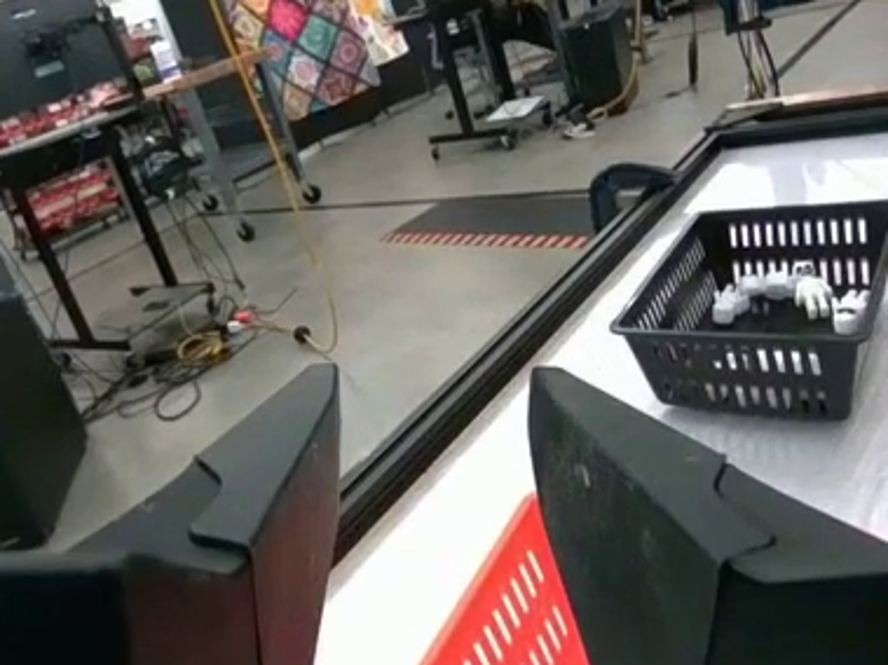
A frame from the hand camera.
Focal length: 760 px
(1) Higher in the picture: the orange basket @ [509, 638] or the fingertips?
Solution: the fingertips
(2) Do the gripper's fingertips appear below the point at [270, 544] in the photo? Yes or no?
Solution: no
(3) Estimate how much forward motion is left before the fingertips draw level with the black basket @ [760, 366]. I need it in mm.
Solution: approx. 213 millimetres
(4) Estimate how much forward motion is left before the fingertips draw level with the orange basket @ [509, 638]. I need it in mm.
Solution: approx. 97 millimetres
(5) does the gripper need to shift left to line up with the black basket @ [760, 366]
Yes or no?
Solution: no
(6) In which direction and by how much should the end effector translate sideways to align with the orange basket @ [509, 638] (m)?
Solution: 0.036 metres right
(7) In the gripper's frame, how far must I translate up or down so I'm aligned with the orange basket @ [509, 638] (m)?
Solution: 0.145 metres down
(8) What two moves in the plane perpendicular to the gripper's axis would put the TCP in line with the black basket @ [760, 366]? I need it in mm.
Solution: 168 millimetres right, 104 millimetres down
